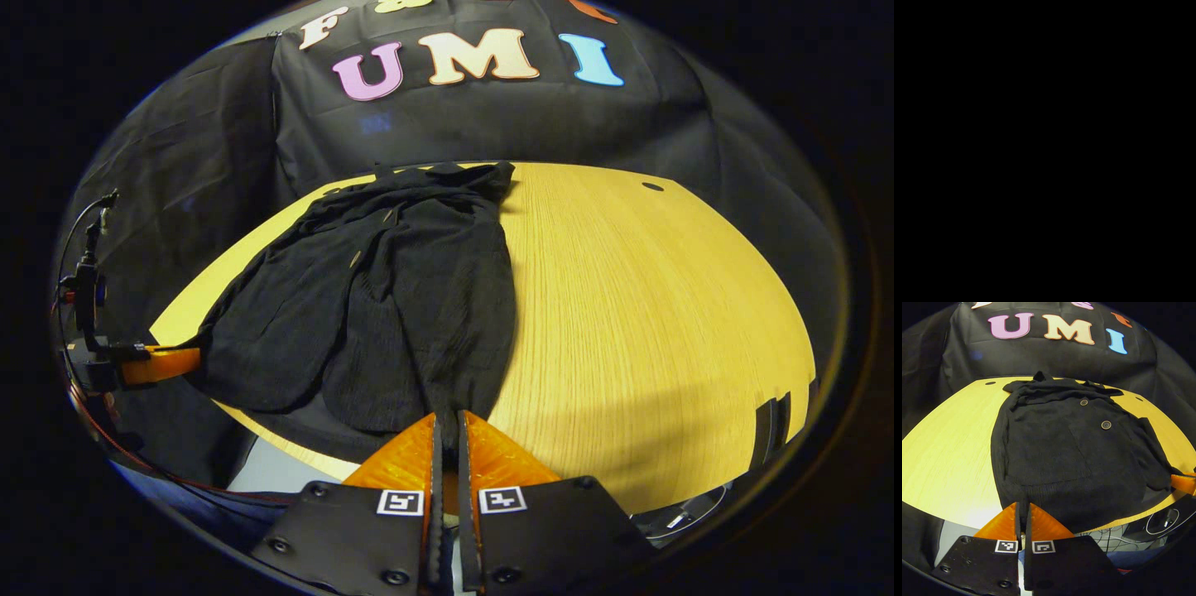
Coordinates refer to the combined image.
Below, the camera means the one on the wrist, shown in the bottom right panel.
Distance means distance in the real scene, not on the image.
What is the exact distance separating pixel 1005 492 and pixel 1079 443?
0.142m

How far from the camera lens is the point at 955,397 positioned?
14.03 inches

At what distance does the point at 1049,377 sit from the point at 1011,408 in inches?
8.55

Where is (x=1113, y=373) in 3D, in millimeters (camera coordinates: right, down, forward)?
(468, -566, 654)

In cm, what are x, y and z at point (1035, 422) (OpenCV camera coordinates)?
(-2.6, -5.9, 24.7)

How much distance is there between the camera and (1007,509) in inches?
4.25

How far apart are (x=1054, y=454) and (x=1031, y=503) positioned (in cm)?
8.6

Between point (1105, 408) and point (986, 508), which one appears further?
point (1105, 408)

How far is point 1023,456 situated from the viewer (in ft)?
0.596

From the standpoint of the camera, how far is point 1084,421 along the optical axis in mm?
259

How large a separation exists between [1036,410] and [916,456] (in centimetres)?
28.2

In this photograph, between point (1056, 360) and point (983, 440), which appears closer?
point (983, 440)

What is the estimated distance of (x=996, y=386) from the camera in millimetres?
448

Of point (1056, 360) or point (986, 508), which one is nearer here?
point (986, 508)

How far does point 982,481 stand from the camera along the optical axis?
0.149m

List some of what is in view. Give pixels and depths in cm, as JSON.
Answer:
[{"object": "garment", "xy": [1074, 453], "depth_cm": 19.3}]

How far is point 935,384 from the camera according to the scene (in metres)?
0.472

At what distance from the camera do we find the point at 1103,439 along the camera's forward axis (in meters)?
0.220
